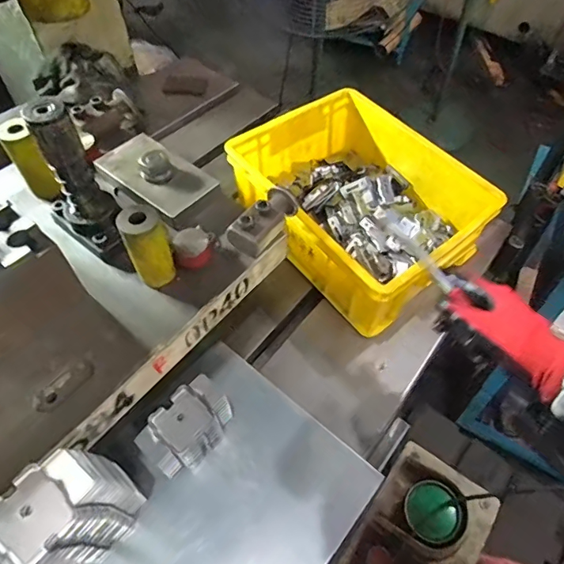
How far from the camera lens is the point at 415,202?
73.6 centimetres

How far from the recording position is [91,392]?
1.589ft

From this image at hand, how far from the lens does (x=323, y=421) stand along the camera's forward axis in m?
0.576

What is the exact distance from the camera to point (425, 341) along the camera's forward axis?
0.632m

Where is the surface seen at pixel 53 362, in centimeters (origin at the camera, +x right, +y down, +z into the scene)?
(-22.4, 7.7, 49.1)

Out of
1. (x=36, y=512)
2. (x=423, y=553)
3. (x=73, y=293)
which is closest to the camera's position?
(x=36, y=512)

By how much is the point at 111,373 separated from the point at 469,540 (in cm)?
48.6

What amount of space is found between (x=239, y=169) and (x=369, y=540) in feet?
1.746

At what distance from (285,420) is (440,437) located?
110.9cm

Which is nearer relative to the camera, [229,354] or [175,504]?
[175,504]

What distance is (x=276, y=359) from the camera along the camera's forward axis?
634mm

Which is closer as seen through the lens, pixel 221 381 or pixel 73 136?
pixel 73 136

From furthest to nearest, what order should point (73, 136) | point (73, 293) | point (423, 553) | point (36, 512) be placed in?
point (423, 553), point (73, 293), point (73, 136), point (36, 512)

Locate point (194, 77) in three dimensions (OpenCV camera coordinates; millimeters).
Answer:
(-192, -451, 992)

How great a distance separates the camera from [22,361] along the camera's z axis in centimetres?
48.9

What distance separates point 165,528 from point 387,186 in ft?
1.824

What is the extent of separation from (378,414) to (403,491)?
0.140m

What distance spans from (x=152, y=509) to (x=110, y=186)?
0.389 metres

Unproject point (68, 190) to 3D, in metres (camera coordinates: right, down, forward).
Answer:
(-0.226, -0.100, 0.508)

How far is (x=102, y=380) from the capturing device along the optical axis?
1.607ft

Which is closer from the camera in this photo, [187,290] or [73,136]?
[73,136]

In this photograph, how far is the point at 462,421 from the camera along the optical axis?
1.455 m

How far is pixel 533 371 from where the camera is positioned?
405 millimetres
